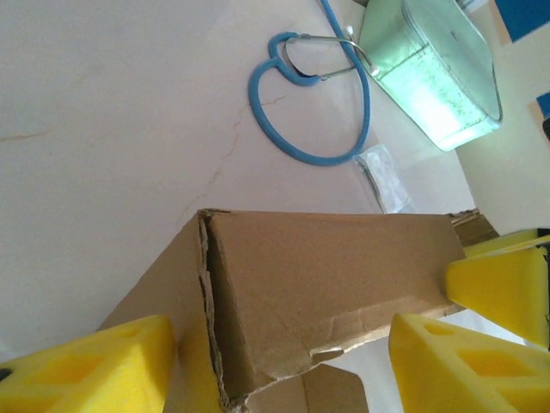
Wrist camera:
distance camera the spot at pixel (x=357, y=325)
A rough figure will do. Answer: roughly 0.11 meters
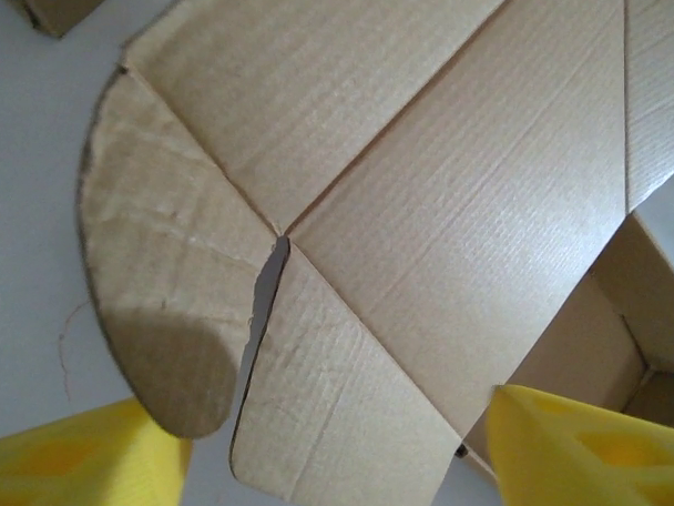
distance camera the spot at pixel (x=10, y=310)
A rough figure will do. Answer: roughly 0.17 meters
